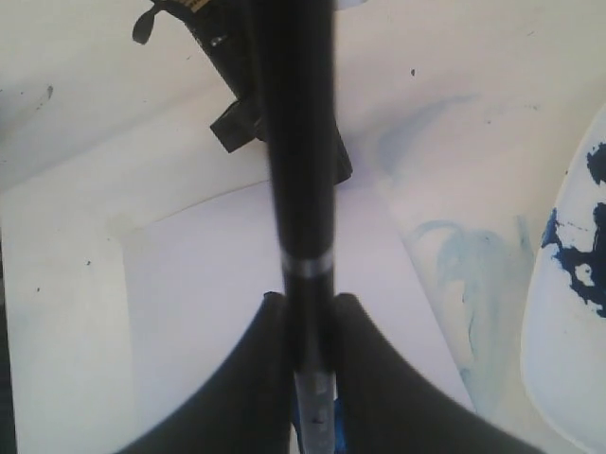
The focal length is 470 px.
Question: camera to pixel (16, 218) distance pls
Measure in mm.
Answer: Its depth is about 421 mm.

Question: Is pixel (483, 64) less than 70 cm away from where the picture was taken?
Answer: Yes.

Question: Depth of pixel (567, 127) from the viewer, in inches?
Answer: Estimated at 13.3 in.

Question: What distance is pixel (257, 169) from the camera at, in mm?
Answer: Somewhere near 385 mm.

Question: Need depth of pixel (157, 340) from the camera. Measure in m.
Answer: 0.341 m, roughly.

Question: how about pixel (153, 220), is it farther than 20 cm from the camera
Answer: Yes.

